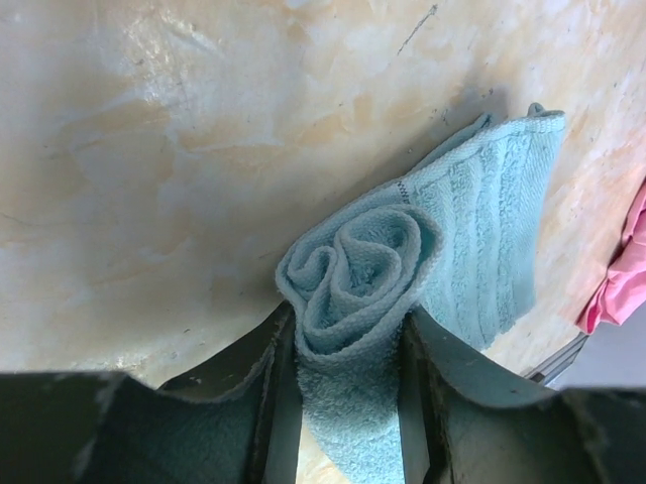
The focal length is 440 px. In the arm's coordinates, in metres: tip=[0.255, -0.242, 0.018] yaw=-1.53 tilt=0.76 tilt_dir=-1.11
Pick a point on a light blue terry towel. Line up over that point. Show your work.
Light blue terry towel: pixel (428, 244)
Spot straight below the gripper: (324, 280)
Offset right in the image ≈ 0.019 m
Offset up in the image ≈ 0.022 m
Image right, in the arm's axes = (cos(yaw), sin(yaw)) = (cos(-1.53), sin(-1.53)) = (0.041, -0.999)
Image up, in the arm's axes = (-sin(yaw), cos(yaw)) = (0.999, 0.041)
Move = offset right × image right + offset up × image up = 0.019 × (0.041, -0.999) + 0.022 × (0.999, 0.041) = (0.023, -0.018) m
Goal = tip + move = (0.255, -0.242) + (0.023, -0.018) = (0.278, -0.260) m
Length of the move = √(0.023² + (-0.018)²) = 0.029 m
Lined up before moving (within 0.02 m)? 0.029 ≥ 0.02, so no
